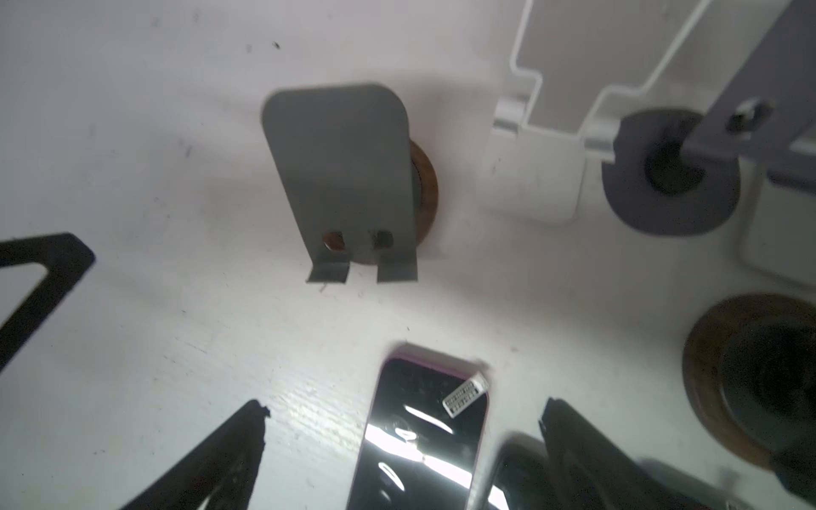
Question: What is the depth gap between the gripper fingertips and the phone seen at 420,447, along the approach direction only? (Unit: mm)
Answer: Around 52 mm to go.

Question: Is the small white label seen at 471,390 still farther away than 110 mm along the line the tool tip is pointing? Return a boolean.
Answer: false

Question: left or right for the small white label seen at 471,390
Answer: I'm going with right.

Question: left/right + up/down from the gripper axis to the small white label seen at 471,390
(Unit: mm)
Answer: To line the gripper up with the small white label seen at 471,390 in its own frame, it should move 41 mm right and 67 mm down.

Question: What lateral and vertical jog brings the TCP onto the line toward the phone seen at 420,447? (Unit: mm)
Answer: 9 mm right and 103 mm down should do it.

